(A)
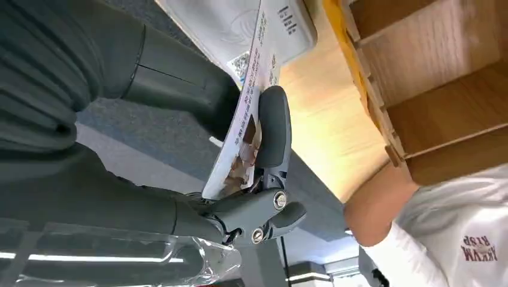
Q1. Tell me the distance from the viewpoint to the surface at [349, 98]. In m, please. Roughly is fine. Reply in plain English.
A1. Its depth is about 0.33 metres.

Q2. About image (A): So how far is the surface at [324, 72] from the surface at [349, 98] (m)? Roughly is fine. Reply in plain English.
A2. They're about 0.06 metres apart.

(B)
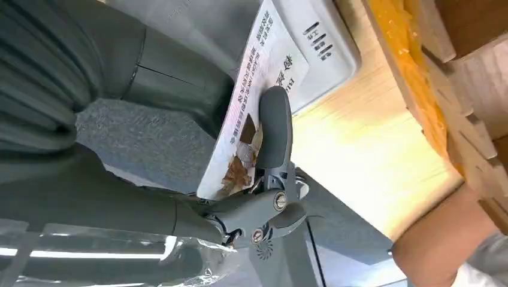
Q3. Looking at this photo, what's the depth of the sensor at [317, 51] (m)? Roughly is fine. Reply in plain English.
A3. 0.15 metres.

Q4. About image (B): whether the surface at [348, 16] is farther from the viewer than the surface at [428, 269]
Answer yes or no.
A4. No.

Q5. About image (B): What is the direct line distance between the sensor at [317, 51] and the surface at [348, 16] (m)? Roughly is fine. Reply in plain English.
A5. The distance is about 0.04 metres.

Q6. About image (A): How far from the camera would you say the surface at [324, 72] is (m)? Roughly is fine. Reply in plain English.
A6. 0.29 metres.

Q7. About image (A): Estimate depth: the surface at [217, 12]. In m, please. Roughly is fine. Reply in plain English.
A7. The camera is 0.19 metres from the surface at [217, 12].

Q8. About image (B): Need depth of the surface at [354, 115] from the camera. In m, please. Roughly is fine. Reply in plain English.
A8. Approximately 0.24 metres.

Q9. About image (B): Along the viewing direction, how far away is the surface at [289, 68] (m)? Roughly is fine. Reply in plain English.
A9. It's about 0.15 metres away.

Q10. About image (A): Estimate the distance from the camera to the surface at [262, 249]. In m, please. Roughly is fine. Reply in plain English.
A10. It's 1.13 metres away.

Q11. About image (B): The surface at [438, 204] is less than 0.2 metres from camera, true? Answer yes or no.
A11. No.

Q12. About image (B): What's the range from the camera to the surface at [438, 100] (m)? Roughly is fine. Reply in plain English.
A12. Approximately 0.13 metres.

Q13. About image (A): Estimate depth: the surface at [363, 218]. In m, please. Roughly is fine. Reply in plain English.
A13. Looks like 0.55 metres.

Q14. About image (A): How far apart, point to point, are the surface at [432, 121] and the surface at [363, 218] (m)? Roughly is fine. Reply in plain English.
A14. My estimate is 0.38 metres.

